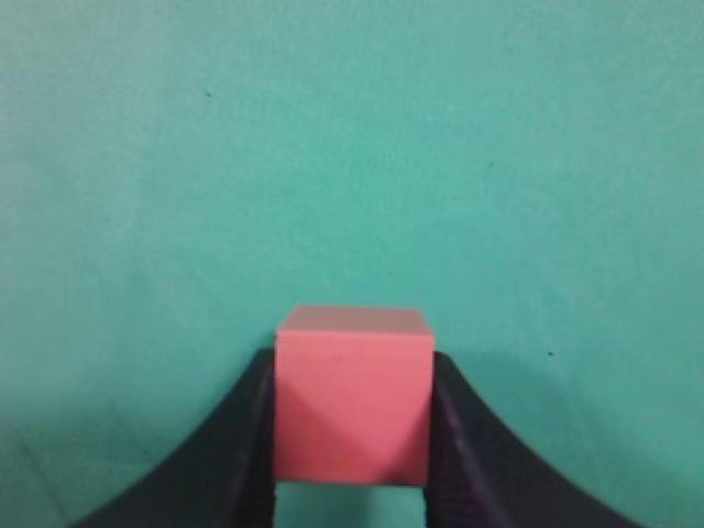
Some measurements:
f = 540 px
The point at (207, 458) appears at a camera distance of 0.077 m.
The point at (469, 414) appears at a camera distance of 0.090 m.
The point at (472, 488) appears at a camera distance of 0.072 m.
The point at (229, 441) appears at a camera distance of 0.081 m.
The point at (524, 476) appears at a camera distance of 0.073 m.
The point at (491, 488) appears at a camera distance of 0.070 m.
